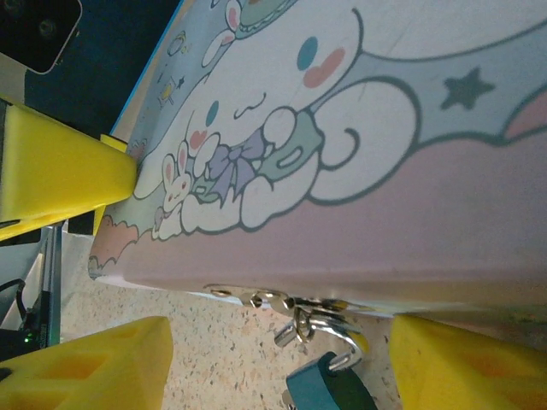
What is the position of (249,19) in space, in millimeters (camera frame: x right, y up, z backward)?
(-7, 54, -95)

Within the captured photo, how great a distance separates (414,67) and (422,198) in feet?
0.064

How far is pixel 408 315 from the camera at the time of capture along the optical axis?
86 millimetres

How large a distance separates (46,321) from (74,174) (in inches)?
16.07

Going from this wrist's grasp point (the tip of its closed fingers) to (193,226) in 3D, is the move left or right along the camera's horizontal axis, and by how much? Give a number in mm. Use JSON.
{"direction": "left", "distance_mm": 20}

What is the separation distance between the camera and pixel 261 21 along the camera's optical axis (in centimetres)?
8.8

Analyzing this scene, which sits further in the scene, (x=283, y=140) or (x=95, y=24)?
(x=95, y=24)

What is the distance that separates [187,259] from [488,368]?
7.0 centimetres

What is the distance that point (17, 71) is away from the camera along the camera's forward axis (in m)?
0.157

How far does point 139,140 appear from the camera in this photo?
0.134m

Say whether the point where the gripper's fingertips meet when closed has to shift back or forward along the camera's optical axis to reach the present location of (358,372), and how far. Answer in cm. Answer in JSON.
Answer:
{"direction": "forward", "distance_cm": 2.1}

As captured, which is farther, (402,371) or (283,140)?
(402,371)

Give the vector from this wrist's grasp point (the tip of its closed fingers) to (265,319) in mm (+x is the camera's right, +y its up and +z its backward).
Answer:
(-6, -17, -62)

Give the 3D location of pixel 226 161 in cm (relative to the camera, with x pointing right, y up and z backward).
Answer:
(-1.1, 1.1, -7.5)

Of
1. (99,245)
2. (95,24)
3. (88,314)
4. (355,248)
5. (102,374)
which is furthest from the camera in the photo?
(95,24)

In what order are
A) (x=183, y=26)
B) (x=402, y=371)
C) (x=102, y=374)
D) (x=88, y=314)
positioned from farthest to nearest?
1. (x=88, y=314)
2. (x=183, y=26)
3. (x=402, y=371)
4. (x=102, y=374)

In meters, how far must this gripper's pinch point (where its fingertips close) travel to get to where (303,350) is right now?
0.047

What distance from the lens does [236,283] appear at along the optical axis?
6.2cm

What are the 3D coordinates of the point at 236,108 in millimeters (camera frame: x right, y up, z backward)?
(-9, 24, -81)

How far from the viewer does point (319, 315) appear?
0.269 ft

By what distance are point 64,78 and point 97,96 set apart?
0.056m

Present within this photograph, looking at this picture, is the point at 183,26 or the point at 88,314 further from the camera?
the point at 88,314

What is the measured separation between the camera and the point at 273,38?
7.9cm

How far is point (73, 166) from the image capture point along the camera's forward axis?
10.6 cm

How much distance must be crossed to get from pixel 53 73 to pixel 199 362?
0.598m

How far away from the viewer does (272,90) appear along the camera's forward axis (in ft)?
0.234
